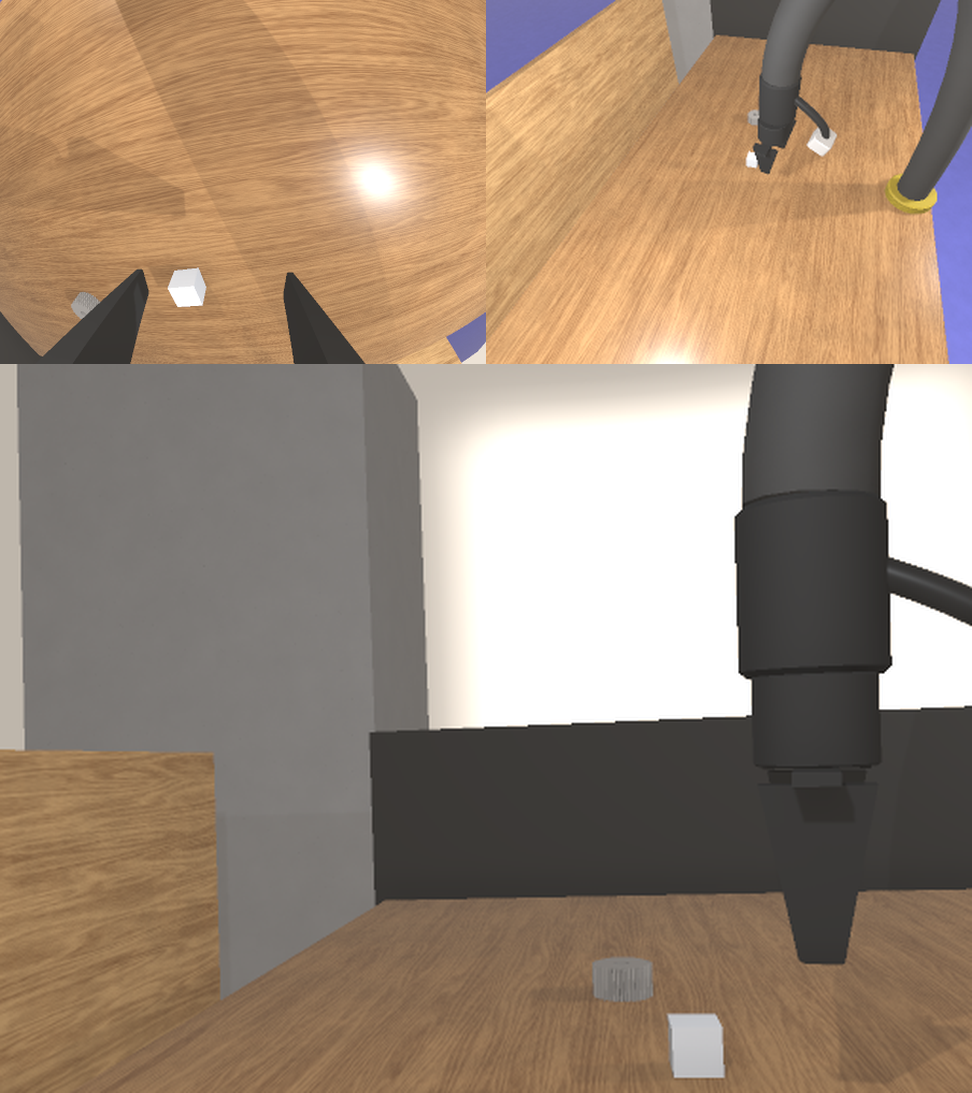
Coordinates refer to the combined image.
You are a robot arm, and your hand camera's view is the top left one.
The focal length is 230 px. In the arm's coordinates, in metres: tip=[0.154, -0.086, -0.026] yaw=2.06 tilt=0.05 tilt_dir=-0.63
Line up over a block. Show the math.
Block: pixel (187, 288)
Spot straight below the gripper: (223, 222)
Gap right in the picture ≈ -0.029 m
Gap up in the picture ≈ -0.049 m
Picture right, in the arm's axes = (cos(yaw), sin(yaw)) = (cos(2.06), sin(2.06)) = (-0.470, 0.883)
Picture up, in the arm's axes = (-sin(yaw), cos(yaw)) = (-0.883, -0.470)
Move = gap right × picture right + gap up × picture up = -0.029 × (-0.470, 0.883) + (-0.049) × (-0.883, -0.470) = (0.057, -0.003) m
Target = tip + move = (0.154, -0.086) + (0.057, -0.003) = (0.211, -0.089) m
Length of the move = √(0.057² + (-0.003)²) = 0.057 m
Lined up before moving (within 0.02 m)? 0.057 ≥ 0.02, so no
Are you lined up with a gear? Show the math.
Gear: pixel (84, 303)
Spot straight below the gripper: (223, 222)
Gap right in the picture ≈ -0.164 m
Gap up in the picture ≈ -0.105 m
Picture right, in the arm's axes = (cos(yaw), sin(yaw)) = (cos(2.06), sin(2.06)) = (-0.470, 0.883)
Picture up, in the arm's axes = (-sin(yaw), cos(yaw)) = (-0.883, -0.470)
Move = gap right × picture right + gap up × picture up = -0.164 × (-0.470, 0.883) + (-0.105) × (-0.883, -0.470) = (0.170, -0.095) m
Target = tip + move = (0.154, -0.086) + (0.170, -0.095) = (0.324, -0.181) m
Length of the move = √(0.170² + (-0.095)²) = 0.195 m
Lined up (within 0.02 m)? 0.195 ≥ 0.02, so no
